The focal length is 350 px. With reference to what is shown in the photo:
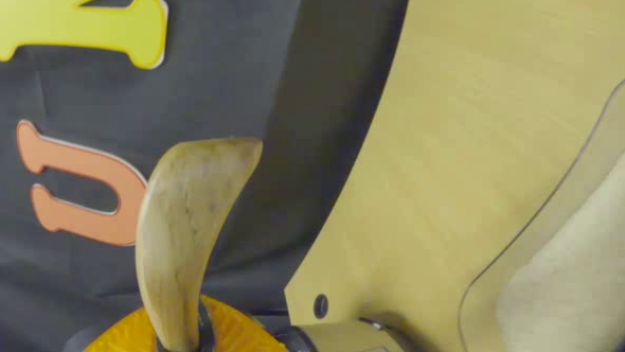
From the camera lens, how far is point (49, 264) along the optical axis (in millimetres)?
722

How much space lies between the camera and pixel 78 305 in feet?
2.599

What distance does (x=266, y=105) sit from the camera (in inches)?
20.79

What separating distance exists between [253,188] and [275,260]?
0.294 m

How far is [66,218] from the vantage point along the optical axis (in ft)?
2.013

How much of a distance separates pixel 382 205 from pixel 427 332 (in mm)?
239

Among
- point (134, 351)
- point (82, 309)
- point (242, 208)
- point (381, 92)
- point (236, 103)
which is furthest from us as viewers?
point (82, 309)

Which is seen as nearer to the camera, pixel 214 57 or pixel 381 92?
pixel 214 57

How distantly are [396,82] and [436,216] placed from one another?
25.1cm

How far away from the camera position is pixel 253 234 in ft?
2.481

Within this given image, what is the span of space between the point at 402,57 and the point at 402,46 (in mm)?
22

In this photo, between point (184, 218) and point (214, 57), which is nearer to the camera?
point (184, 218)

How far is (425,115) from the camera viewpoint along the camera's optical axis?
48.9cm

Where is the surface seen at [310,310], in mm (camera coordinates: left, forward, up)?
(-16, 687, -311)

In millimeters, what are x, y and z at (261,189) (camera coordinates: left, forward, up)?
(96, 658, -27)

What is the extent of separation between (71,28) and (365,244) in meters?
0.589

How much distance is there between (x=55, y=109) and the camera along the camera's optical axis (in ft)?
1.458

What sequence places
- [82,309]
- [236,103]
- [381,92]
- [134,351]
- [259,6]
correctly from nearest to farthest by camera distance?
[134,351] < [259,6] < [236,103] < [381,92] < [82,309]

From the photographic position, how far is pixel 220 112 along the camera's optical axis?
52.0cm

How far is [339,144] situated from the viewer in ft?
2.089

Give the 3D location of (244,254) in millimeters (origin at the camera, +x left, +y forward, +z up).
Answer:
(154, 804, -212)

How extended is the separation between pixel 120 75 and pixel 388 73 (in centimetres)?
43.3

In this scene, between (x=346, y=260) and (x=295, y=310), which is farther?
(x=295, y=310)
